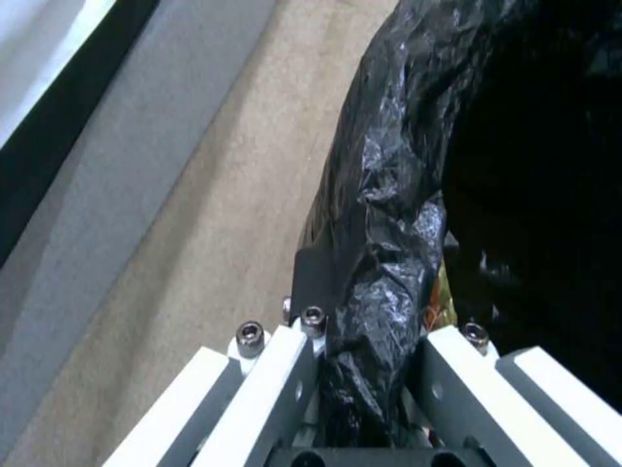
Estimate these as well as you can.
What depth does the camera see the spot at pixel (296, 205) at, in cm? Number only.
50.3
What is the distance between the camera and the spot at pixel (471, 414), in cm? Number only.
7.1
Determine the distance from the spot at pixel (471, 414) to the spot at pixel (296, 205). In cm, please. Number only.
44.2
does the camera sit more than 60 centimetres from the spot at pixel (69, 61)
No.
